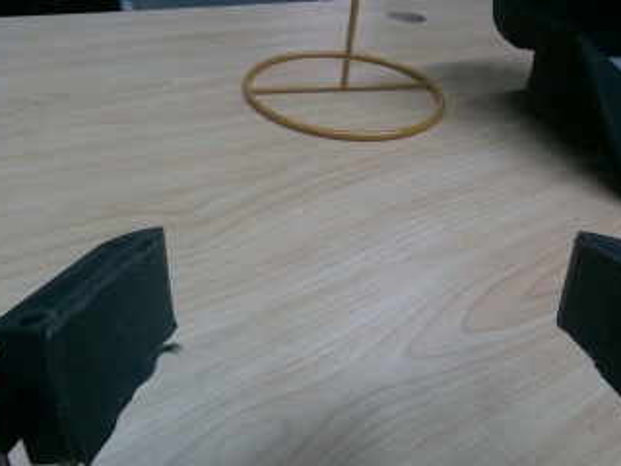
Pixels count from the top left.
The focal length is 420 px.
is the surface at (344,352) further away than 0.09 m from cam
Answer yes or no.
Yes
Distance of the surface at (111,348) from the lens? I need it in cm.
7 cm
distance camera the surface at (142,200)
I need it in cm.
22 cm
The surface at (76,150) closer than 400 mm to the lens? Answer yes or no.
Yes
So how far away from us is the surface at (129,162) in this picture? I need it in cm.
25 cm
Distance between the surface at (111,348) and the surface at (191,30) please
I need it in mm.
434 mm
